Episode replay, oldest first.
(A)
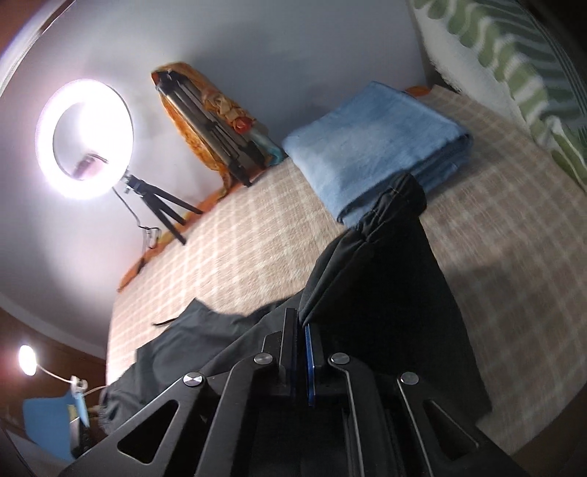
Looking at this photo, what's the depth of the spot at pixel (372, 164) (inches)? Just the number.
10.6
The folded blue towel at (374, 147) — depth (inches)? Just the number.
11.1
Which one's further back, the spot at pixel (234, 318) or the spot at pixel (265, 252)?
spot at pixel (265, 252)
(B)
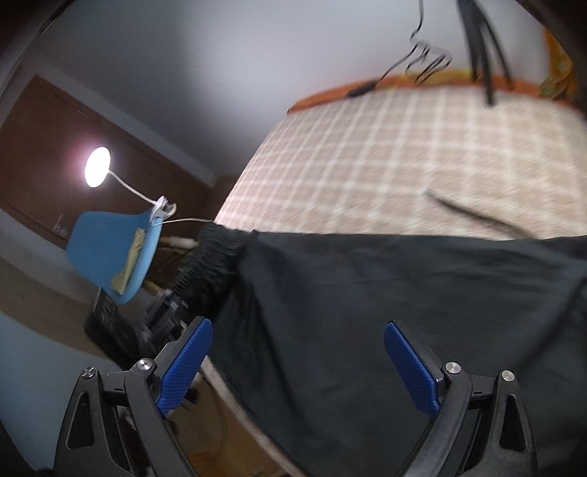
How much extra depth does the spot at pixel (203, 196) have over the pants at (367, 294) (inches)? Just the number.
56.0
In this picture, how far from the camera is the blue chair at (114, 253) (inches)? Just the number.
30.9
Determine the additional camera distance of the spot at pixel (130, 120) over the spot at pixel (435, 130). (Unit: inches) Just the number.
32.9
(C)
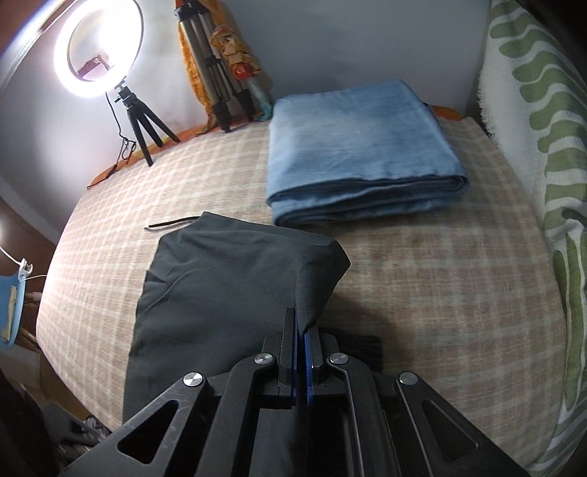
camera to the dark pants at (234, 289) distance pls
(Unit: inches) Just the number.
7.1
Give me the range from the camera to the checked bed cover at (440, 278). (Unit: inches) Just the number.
6.8
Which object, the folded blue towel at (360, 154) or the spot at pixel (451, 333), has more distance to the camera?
folded blue towel at (360, 154)
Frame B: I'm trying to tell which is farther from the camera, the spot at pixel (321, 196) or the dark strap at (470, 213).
spot at pixel (321, 196)
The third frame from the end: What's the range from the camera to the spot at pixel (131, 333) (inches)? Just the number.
17.9
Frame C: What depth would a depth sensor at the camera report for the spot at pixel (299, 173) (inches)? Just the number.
8.8
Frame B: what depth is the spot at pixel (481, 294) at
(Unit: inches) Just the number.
4.9
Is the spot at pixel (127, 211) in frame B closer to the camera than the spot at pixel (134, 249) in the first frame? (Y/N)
N.
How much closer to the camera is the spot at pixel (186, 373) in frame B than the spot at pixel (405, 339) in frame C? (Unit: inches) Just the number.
3.2
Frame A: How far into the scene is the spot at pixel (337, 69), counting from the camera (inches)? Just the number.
13.9
